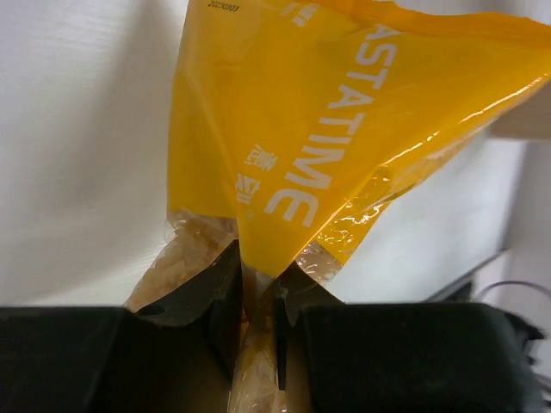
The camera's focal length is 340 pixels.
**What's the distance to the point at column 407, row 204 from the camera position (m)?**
approx. 0.505 meters

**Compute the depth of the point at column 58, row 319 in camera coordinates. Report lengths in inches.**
approx. 1.3 inches

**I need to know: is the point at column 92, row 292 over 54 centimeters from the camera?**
no

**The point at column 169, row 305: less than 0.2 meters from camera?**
yes

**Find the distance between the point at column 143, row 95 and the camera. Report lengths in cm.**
approx. 22.9 centimeters

